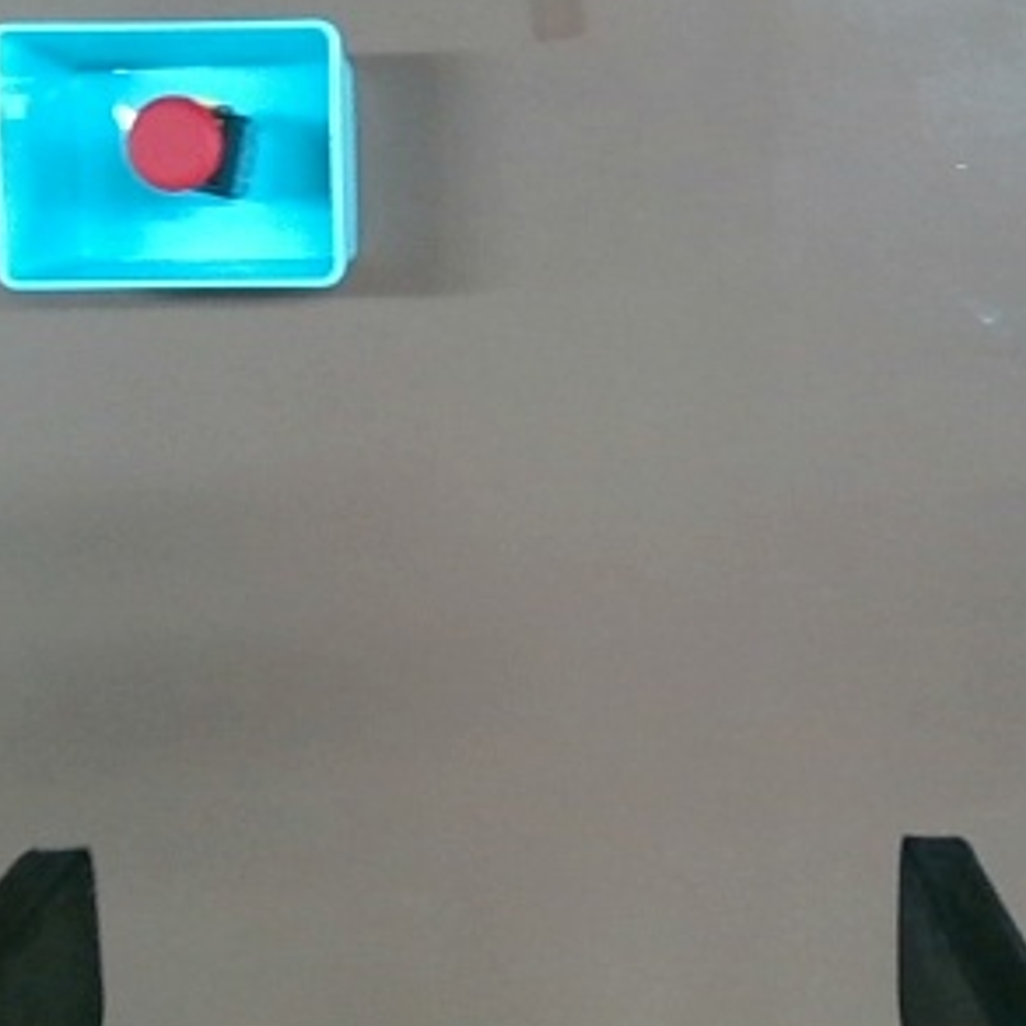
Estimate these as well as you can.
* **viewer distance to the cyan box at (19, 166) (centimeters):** 56.8
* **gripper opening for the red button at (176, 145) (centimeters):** 4.0
